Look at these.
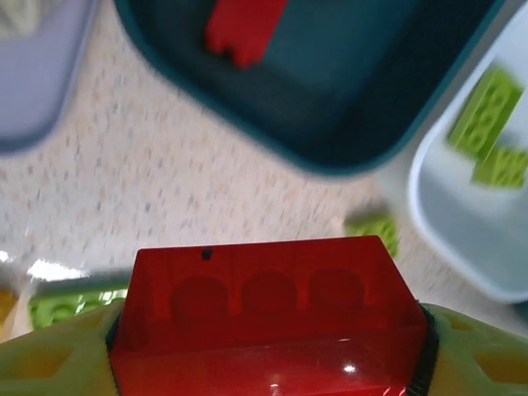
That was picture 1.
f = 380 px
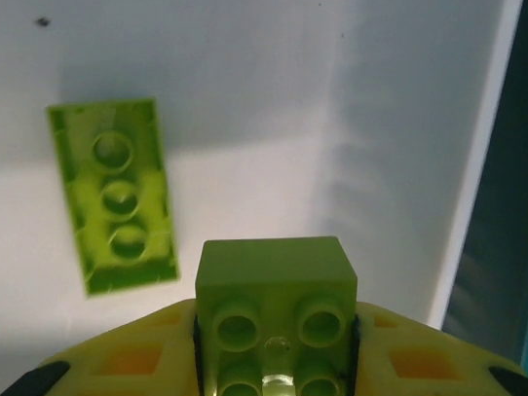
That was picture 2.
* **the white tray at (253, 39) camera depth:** 5.2 inches
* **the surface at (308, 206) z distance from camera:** 6.1 inches
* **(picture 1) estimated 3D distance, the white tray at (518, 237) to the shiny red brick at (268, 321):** 11.4 inches
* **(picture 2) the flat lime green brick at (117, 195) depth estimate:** 4.9 inches
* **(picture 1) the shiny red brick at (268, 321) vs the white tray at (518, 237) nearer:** the shiny red brick
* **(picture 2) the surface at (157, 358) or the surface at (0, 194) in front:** the surface at (157, 358)
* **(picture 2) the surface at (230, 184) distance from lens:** 5.7 inches
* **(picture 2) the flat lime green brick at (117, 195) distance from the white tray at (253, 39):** 2.8 inches
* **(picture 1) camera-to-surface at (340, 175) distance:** 7.7 inches
